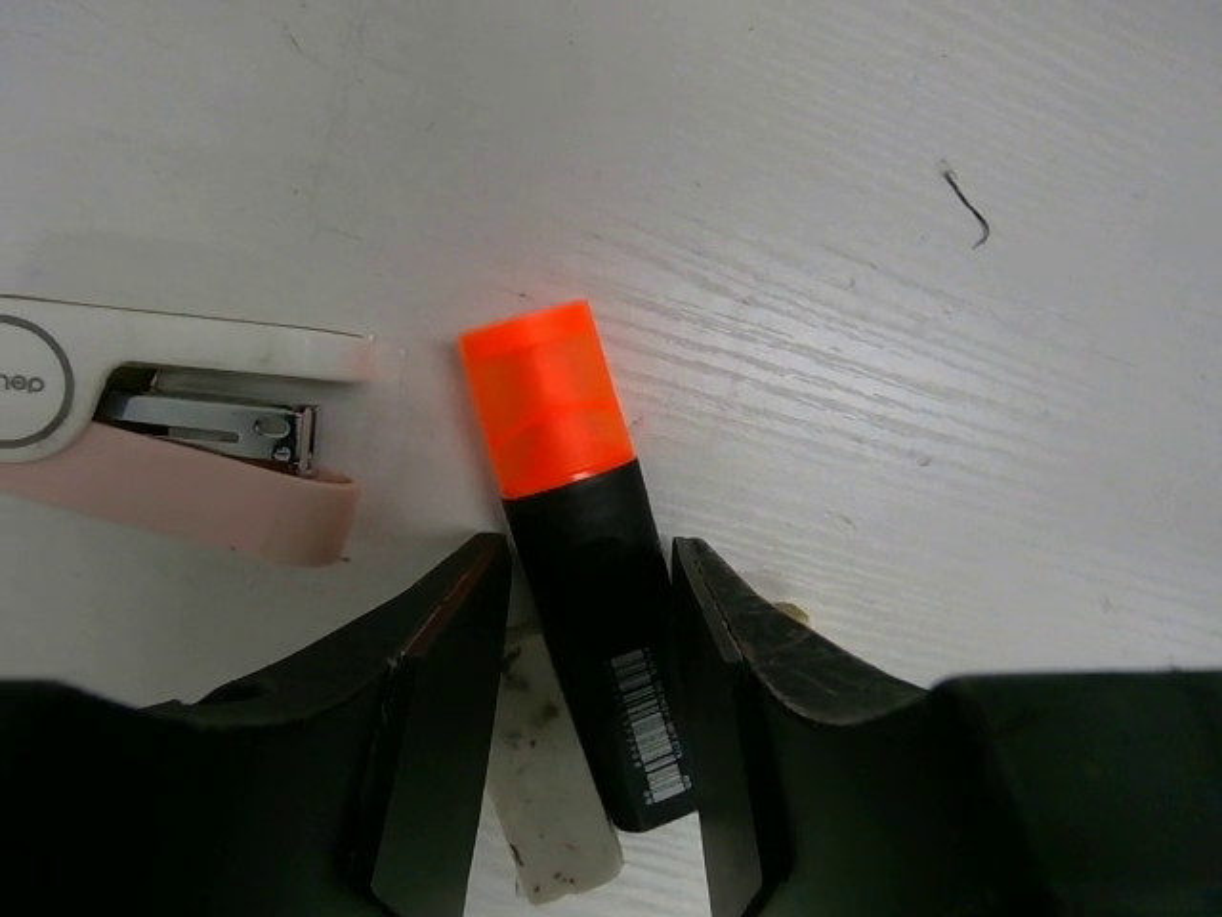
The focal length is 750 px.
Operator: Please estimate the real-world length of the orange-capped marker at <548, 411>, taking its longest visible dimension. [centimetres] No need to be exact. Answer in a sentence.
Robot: The longest side of the orange-capped marker at <548, 411> is approximately 10 centimetres.
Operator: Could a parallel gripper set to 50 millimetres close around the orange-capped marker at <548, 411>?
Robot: Yes.
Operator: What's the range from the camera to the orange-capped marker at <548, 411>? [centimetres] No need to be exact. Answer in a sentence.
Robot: Looking through the camera, the orange-capped marker at <548, 411> is about 14 centimetres away.
